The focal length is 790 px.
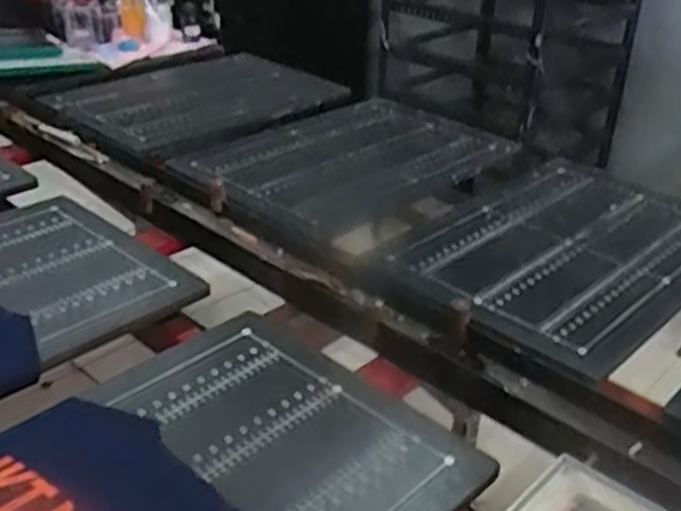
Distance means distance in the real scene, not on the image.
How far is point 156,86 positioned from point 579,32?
1186mm

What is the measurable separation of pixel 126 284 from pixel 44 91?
75.8 centimetres

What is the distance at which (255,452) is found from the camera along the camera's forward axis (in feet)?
2.664

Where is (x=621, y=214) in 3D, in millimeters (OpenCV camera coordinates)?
(460, -68, 1279)

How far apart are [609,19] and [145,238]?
5.317 feet

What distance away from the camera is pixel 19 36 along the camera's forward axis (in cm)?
178.4

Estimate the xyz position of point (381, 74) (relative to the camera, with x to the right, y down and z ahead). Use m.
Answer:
(0.135, -0.588, 2.556)

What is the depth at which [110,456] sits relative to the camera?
2.599 feet

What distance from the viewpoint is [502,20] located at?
2613mm

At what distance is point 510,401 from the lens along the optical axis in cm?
84.1

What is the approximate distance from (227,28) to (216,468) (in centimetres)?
203.7

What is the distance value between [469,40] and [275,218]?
5.318ft

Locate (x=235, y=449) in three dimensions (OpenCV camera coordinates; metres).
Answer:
(-0.108, 0.200, 0.812)

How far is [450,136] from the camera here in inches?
60.89

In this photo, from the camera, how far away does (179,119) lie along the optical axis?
1.555 m

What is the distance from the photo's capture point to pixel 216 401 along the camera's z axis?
0.867 m

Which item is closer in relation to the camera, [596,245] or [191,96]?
[596,245]

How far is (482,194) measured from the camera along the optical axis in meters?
1.348

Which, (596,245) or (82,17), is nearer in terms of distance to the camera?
(596,245)

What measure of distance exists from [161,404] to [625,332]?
1.914 feet

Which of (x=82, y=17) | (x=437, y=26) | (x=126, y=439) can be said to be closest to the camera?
(x=126, y=439)

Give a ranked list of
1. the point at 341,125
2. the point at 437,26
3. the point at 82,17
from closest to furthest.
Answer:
the point at 341,125
the point at 82,17
the point at 437,26

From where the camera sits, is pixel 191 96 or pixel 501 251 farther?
pixel 191 96
